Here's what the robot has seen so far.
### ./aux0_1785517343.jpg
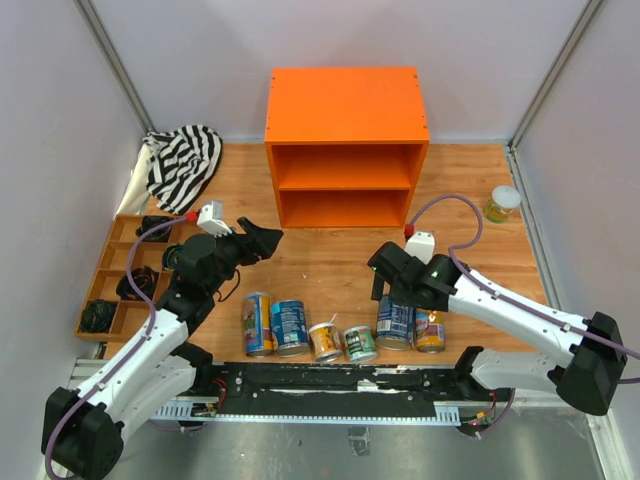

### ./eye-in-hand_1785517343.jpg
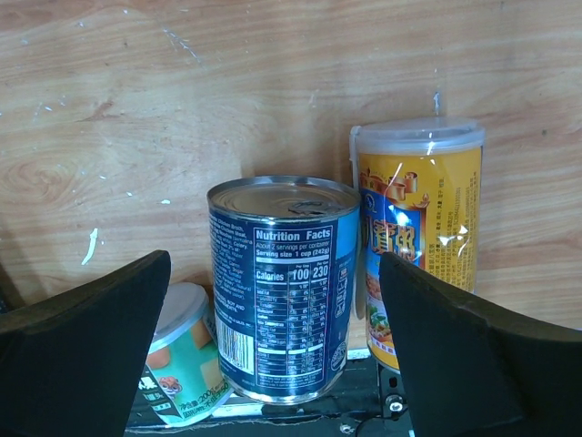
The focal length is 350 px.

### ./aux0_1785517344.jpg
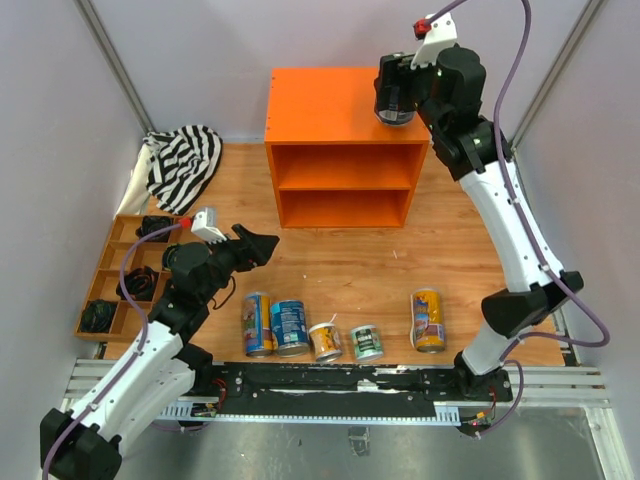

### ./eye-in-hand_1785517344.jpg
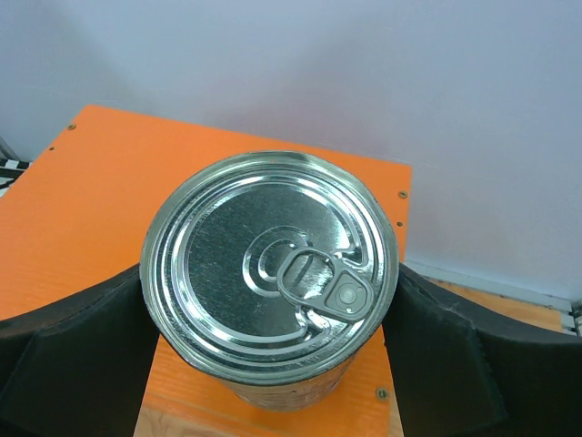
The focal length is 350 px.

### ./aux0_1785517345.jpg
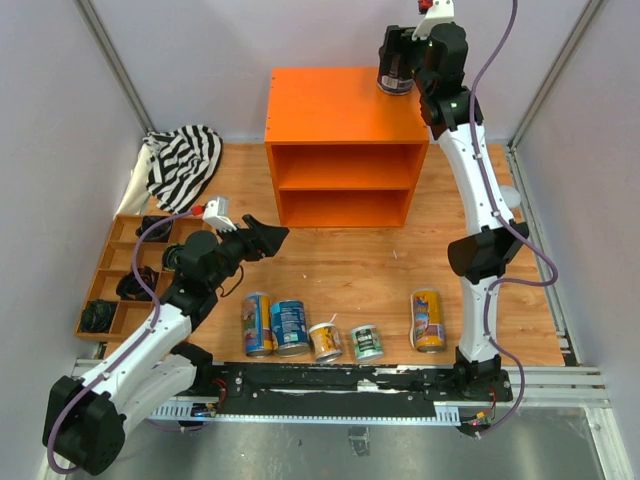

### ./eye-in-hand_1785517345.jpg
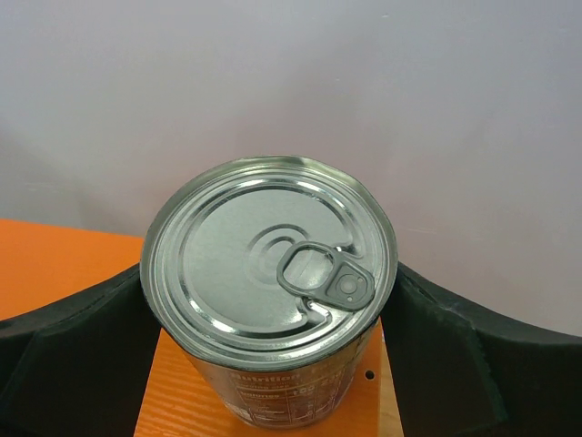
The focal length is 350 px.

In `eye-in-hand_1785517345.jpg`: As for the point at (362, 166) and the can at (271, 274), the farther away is the point at (362, 166).
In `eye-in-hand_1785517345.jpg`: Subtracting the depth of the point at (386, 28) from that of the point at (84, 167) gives 185 mm.
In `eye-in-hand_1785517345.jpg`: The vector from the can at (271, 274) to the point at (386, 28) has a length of 211 mm.
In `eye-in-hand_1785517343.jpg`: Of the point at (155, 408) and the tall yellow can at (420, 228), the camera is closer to the tall yellow can at (420, 228).
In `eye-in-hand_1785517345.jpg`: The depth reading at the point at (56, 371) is 74 mm.
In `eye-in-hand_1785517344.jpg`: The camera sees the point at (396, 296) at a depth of 116 mm.
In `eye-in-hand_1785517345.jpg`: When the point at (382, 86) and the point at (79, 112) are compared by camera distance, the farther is the point at (79, 112).
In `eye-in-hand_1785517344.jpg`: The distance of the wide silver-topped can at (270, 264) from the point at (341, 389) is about 151 mm.
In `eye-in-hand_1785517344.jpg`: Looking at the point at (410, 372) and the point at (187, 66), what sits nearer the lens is the point at (410, 372).
